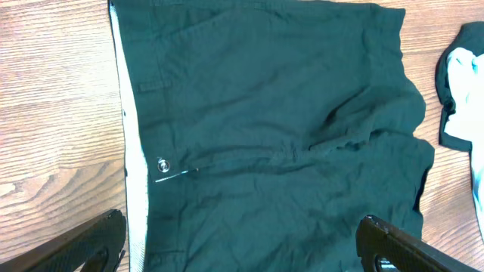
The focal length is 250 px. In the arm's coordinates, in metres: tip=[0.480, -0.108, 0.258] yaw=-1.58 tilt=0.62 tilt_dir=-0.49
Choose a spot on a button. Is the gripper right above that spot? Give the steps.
Button: at (163, 165)
Where the gripper would land: (183, 175)
Offset right in the image ~ -0.027 m
Offset up in the image ~ 0.014 m
Image right, in the arm's axes = (cos(yaw), sin(yaw)) = (cos(-1.58), sin(-1.58)) = (-0.009, -1.000)
Image up, in the arm's axes = (-sin(yaw), cos(yaw)) = (1.000, -0.009)
Move = offset right * image right + offset up * image up = -0.027 * (-0.009, -1.000) + 0.014 * (1.000, -0.009) = (0.014, 0.027) m
New position = tip + move = (0.480, -0.108) + (0.014, 0.027) = (0.494, -0.081) m
Length of the move = sqrt(0.014**2 + 0.027**2) = 0.030 m
Lined up (within 0.02 m)? 0.030 >= 0.02, so no
